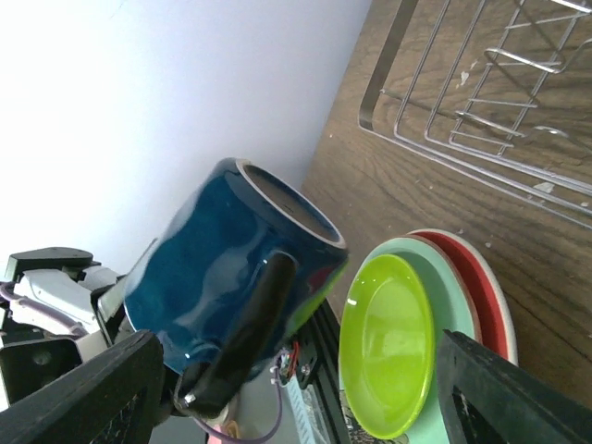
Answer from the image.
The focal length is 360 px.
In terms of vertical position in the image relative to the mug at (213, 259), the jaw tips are further down.
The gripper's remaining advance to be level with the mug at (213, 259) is 6 centimetres.
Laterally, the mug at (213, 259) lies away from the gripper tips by 4 centimetres to the left.
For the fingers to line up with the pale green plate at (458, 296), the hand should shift 11 centimetres to the right.
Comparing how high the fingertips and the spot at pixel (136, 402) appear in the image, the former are higher.
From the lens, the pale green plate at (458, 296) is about 24 centimetres away.
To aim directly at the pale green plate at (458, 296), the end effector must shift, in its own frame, down.
